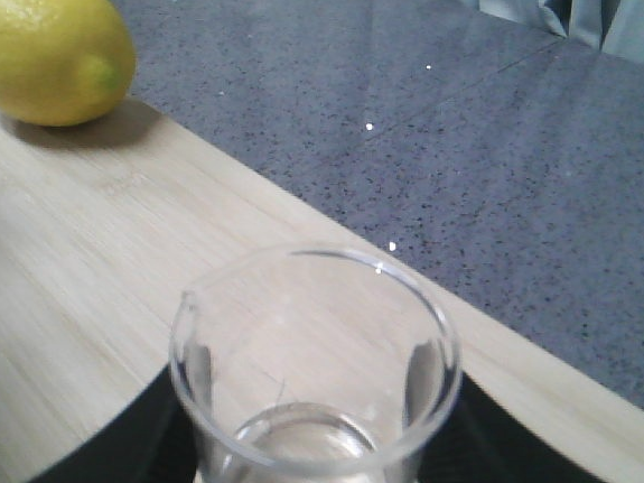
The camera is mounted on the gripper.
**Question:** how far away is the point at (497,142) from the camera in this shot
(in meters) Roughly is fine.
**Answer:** Estimated at 0.31 m.

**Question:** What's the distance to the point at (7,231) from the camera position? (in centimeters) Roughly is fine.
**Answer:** Its depth is about 20 cm.

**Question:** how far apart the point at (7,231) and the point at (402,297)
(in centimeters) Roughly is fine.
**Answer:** 16 cm

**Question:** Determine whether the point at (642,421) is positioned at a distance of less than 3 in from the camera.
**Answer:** no

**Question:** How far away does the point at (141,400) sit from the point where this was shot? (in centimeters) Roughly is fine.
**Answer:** 9 cm or so.

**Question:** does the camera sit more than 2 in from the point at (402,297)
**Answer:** yes

